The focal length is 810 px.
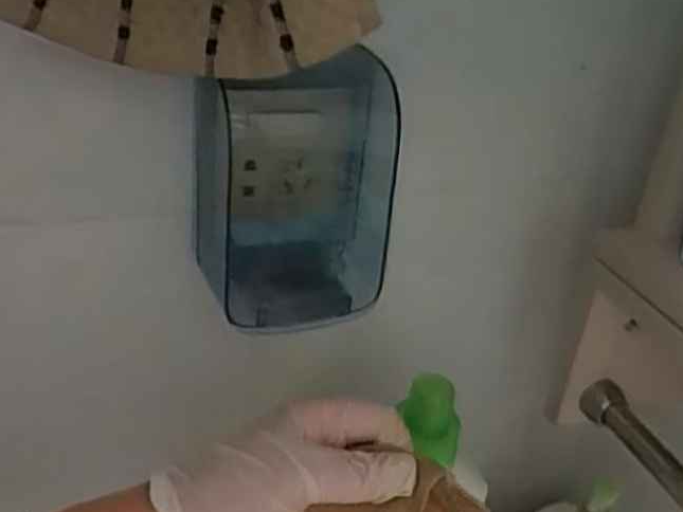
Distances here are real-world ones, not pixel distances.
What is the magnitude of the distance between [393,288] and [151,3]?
0.356 meters

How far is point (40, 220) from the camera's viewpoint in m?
0.457

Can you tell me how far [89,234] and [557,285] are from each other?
382 millimetres

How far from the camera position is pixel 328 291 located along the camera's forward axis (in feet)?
1.543

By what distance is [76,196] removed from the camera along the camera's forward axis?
1.479 feet

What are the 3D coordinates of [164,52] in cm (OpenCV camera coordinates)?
(-8.5, -9.8, 38.3)

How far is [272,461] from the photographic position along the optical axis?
0.343 meters

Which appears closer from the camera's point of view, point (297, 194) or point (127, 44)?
point (127, 44)

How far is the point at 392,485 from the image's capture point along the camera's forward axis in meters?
0.354

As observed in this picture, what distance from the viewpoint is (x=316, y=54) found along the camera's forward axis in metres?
0.370

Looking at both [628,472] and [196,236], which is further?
[628,472]

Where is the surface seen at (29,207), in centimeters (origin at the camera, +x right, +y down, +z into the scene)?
(-17.4, -2.7, 44.9)

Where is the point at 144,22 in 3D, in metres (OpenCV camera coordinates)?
(-0.092, -0.109, 0.374)

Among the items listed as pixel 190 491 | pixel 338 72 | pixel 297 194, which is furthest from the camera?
pixel 297 194

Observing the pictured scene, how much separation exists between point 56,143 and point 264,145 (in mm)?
111

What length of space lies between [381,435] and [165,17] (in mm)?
219

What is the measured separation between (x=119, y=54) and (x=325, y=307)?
0.188m

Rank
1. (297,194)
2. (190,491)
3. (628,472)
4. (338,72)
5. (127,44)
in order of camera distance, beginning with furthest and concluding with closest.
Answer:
(628,472) > (297,194) > (338,72) > (127,44) > (190,491)

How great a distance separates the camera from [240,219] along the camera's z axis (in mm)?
500

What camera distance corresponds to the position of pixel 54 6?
1.155ft

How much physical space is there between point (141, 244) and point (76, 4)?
170mm

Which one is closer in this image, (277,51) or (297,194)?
(277,51)

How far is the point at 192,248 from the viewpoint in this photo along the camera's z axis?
0.503 m
